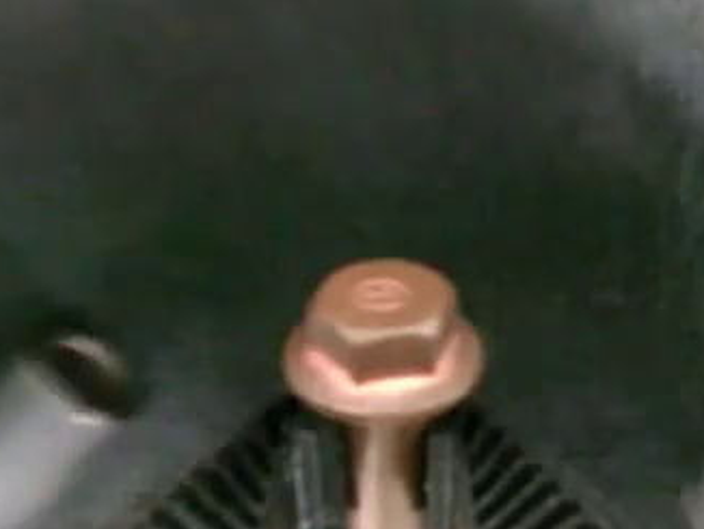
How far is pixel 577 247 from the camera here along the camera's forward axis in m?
0.135

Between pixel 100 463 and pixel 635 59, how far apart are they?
0.310 ft

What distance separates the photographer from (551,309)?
0.139m

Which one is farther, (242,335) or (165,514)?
(242,335)

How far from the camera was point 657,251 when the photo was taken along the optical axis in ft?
0.441

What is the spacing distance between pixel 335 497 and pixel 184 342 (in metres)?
0.035

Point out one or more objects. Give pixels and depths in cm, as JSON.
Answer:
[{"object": "loose silver sleeve", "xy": [9, 450], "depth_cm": 14.6}, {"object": "copper bolt", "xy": [381, 344], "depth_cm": 10.9}]

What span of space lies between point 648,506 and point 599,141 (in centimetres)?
6.0

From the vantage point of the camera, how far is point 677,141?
0.417 ft

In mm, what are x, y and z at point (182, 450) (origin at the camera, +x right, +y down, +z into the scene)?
(-24, 27, 145)

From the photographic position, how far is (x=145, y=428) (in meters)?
0.145

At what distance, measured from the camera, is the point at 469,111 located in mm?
127

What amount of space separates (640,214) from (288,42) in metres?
0.053

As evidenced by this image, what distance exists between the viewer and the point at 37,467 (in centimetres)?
14.7

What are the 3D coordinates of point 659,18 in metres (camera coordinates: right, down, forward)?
(0.038, -0.031, 0.119)

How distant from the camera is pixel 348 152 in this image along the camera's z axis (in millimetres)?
129
